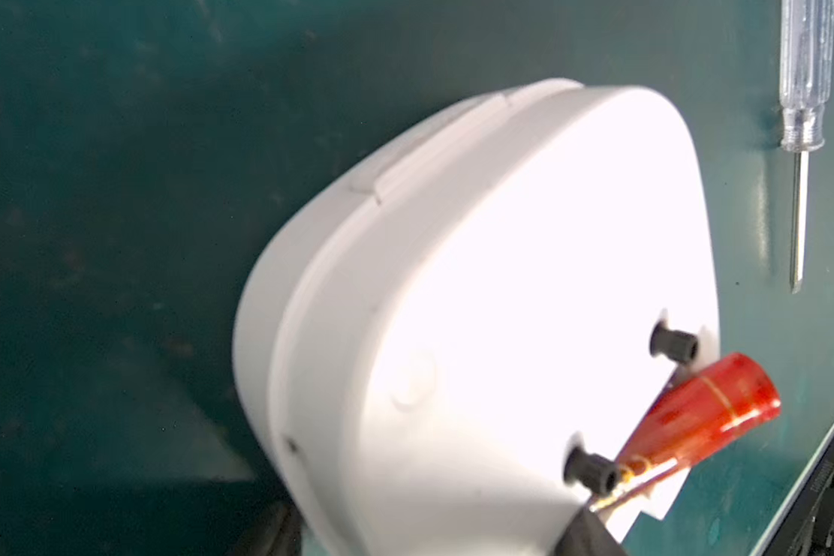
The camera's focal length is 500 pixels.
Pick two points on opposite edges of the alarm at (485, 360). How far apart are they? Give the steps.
Actual size ≈ 7.5 cm
Edges: (261, 254), (634, 431)
Apparent size = √((634 − 261)² + (431 − 254)²) = 413 px
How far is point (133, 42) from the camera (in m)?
0.067
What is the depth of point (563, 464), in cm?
8.6
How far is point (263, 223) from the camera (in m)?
0.082
